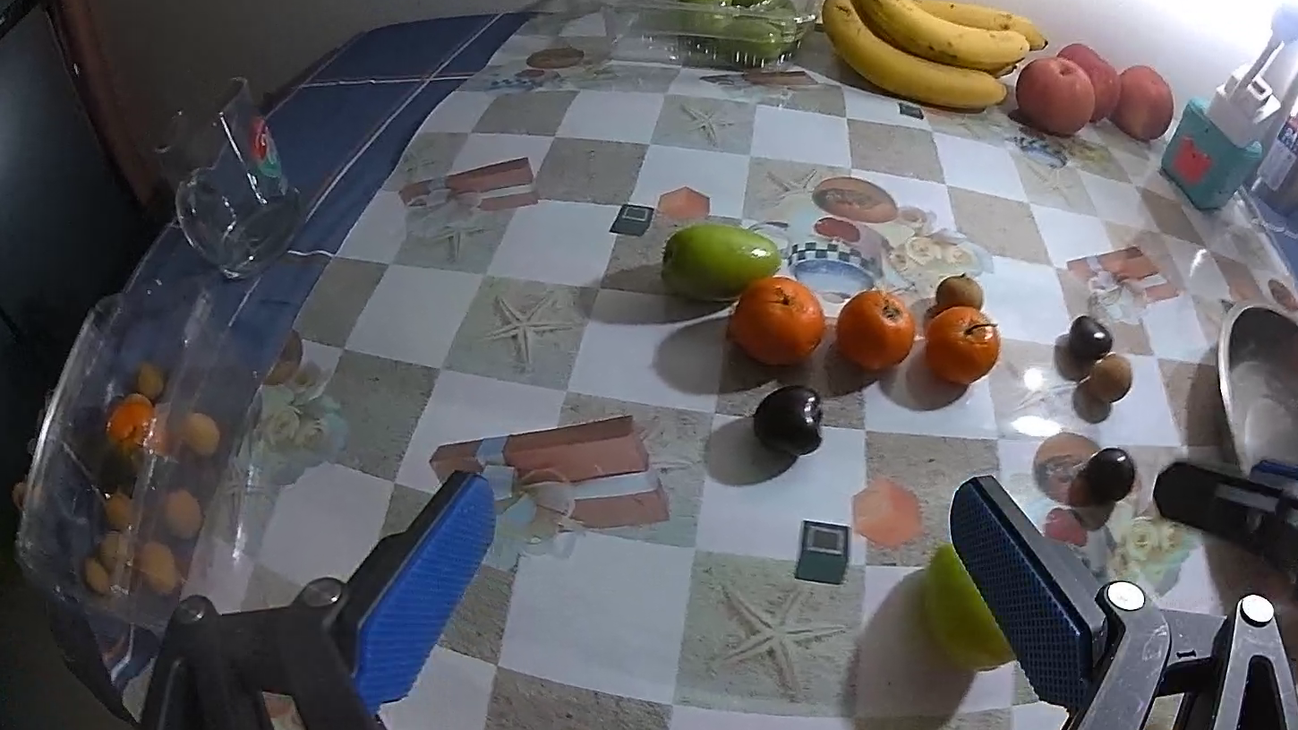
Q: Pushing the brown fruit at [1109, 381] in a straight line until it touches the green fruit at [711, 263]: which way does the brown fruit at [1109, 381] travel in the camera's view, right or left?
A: left
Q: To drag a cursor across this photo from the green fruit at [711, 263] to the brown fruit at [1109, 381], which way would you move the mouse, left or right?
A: right
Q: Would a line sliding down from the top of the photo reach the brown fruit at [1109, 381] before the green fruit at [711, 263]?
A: no
